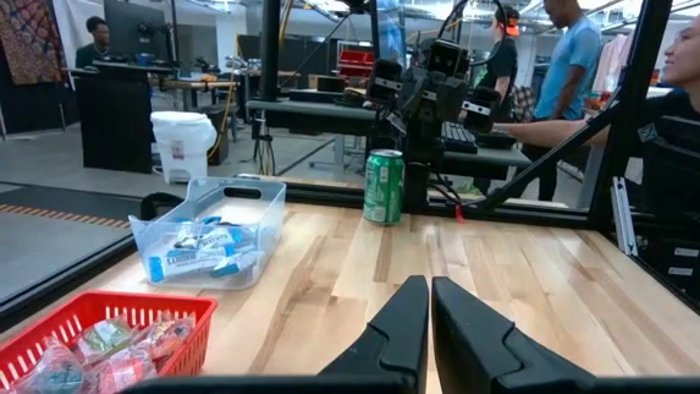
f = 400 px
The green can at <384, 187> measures 60 mm across.
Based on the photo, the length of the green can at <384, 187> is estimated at 116 mm.
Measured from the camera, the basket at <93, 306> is 315 mm away.
